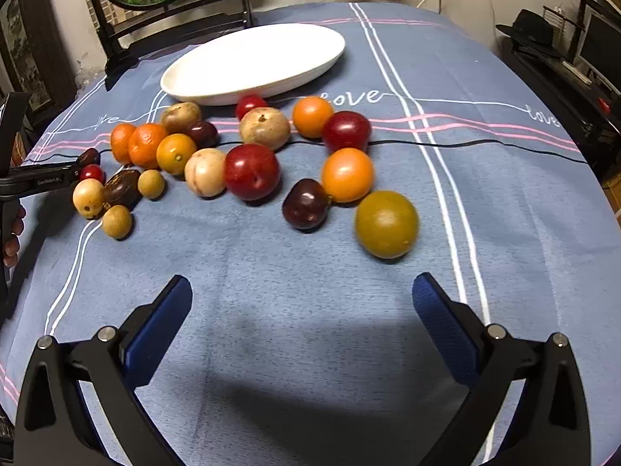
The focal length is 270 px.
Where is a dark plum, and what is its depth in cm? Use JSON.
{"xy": [305, 203], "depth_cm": 16.1}
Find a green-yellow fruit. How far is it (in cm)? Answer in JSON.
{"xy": [387, 223], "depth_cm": 13.6}
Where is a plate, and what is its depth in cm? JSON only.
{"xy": [255, 62], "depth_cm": 34.7}
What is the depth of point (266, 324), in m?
0.136
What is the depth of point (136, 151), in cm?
21.5
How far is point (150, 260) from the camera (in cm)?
16.9
